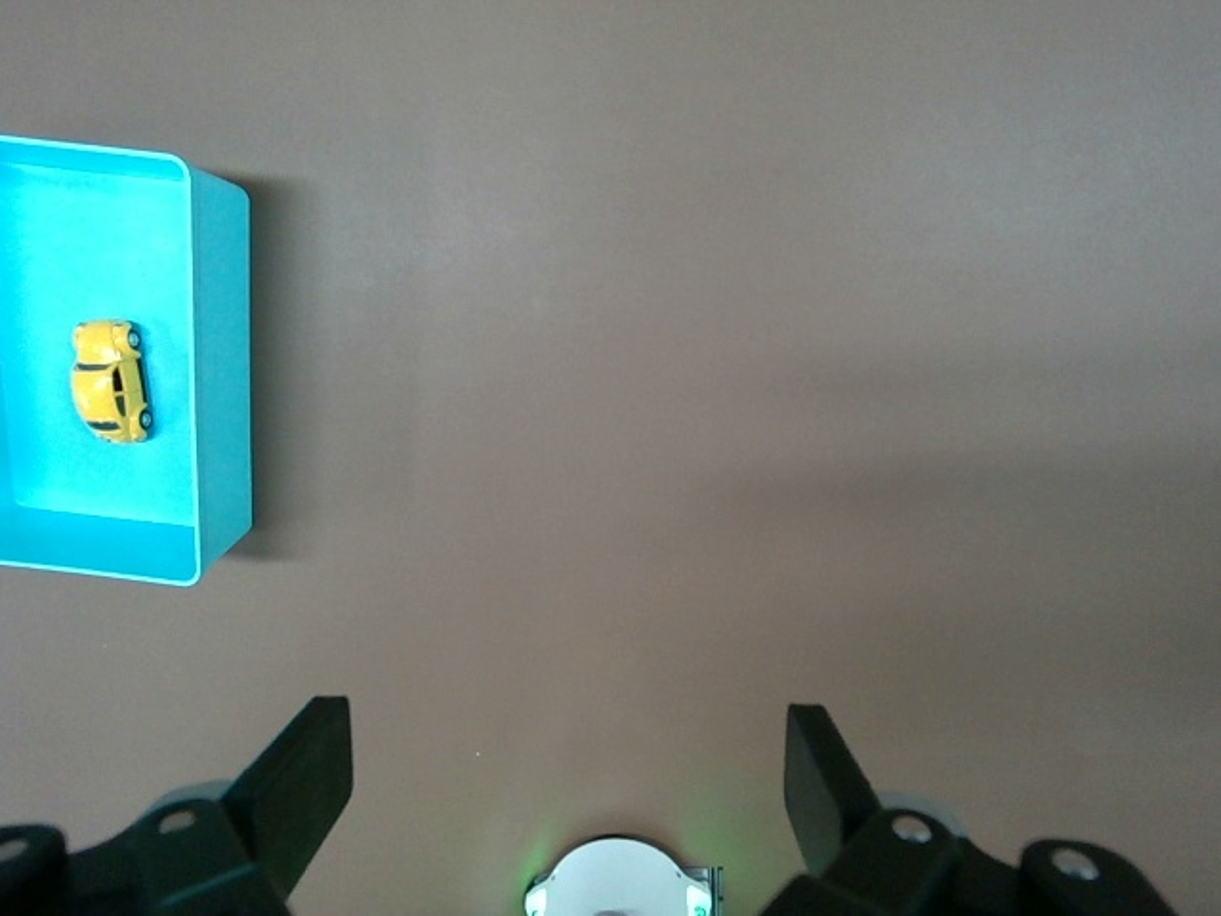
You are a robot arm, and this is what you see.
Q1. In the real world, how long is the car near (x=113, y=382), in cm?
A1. 10.1 centimeters.

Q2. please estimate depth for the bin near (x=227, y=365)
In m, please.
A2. 0.593 meters.

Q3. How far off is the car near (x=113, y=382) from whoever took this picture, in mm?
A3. 609 millimeters.

